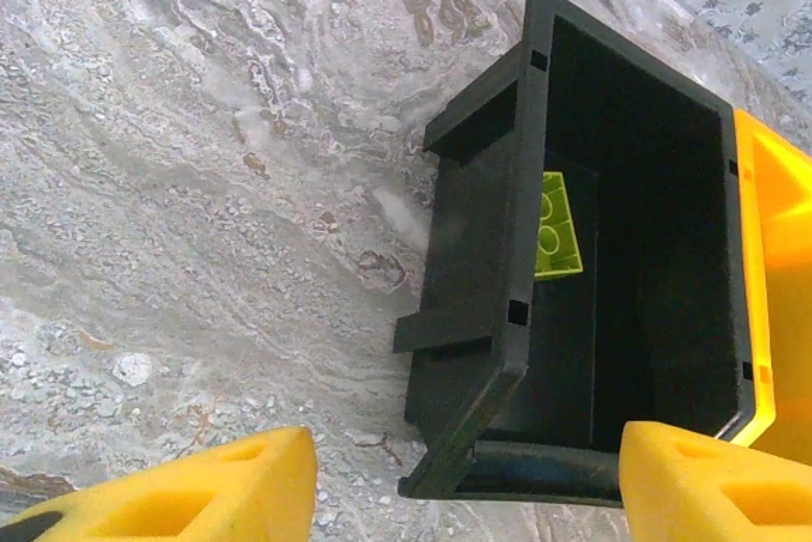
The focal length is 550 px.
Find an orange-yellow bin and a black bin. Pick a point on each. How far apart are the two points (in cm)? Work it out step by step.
Orange-yellow bin: pixel (808, 261), depth ≈ 31.7 cm
Black bin: pixel (655, 218), depth ≈ 26.2 cm
Offset in the image plane ≈ 11.2 cm
Depth offset = 31.7 - 26.2 = 5.5 cm
Total distance = √(offset in the image plane² + depth offset²) = √(11.2² + 5.5²) = 12.5 cm
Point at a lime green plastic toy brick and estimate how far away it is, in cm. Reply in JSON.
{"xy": [557, 259], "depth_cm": 25.5}
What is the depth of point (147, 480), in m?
0.070
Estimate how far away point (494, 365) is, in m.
0.155
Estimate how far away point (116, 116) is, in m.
0.188
